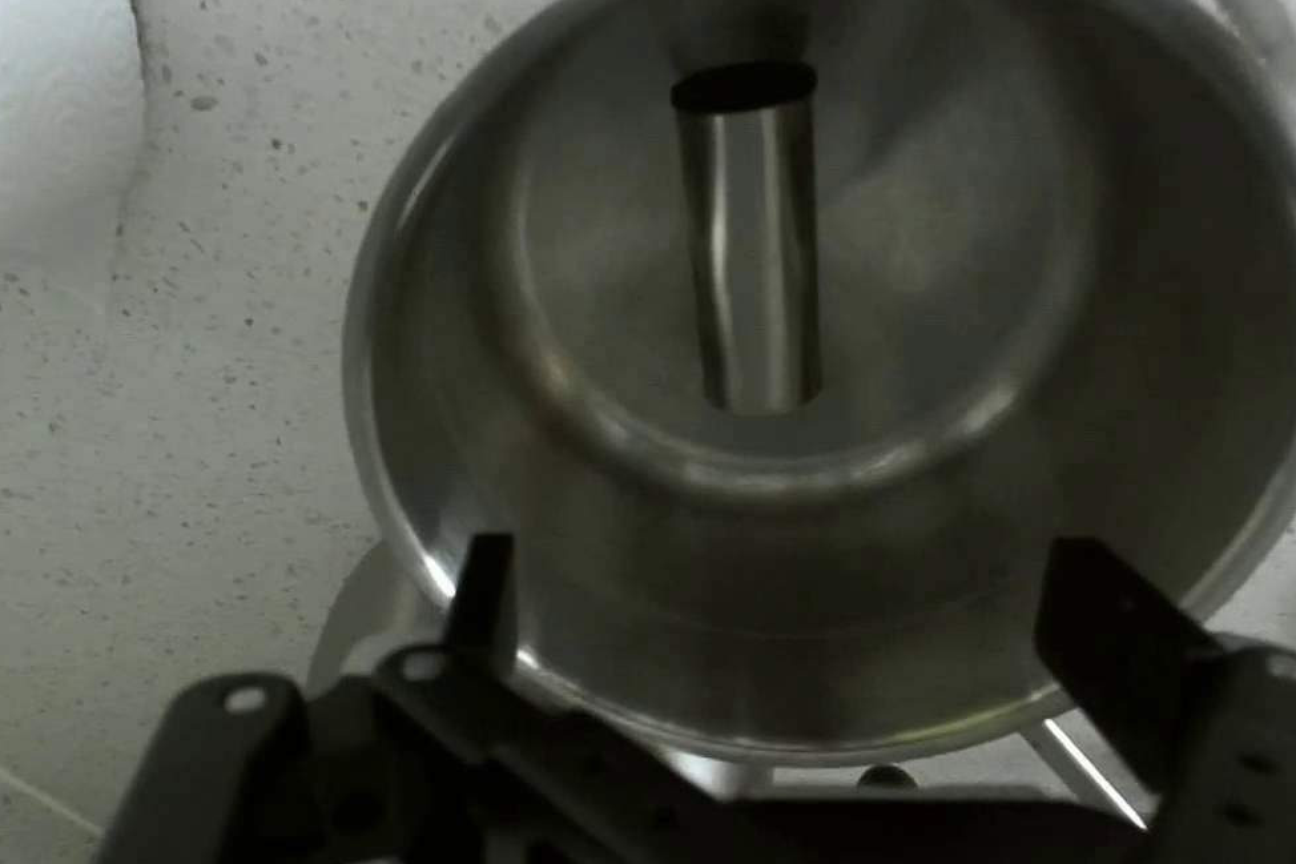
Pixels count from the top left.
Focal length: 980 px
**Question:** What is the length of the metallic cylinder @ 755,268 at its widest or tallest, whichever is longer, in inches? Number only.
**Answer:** 3.3

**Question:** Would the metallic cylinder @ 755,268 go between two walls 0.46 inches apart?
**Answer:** No.

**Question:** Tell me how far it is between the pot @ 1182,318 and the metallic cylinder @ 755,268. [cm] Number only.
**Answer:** 9.0

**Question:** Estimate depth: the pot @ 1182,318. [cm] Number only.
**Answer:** 20.2

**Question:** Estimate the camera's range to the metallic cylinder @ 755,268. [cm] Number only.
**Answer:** 23.4

